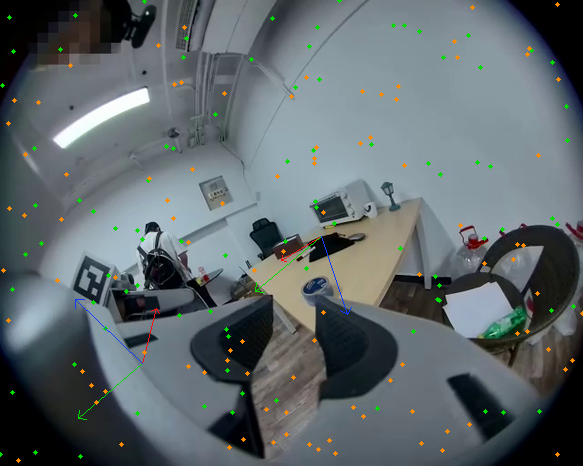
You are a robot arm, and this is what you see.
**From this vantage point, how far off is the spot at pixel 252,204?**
2.63 metres

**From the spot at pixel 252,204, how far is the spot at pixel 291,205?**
1.05 metres

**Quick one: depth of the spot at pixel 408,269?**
0.95 metres

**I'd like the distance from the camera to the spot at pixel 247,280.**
2.17 metres

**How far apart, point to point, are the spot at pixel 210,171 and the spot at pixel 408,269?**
3.25 metres

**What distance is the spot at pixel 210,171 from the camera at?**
2.31 metres

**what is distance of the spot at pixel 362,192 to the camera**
0.94 metres

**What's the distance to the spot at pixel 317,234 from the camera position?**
1.15 metres

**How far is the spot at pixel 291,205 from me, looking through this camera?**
1.92 metres

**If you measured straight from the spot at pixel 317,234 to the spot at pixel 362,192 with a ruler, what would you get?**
0.49 metres

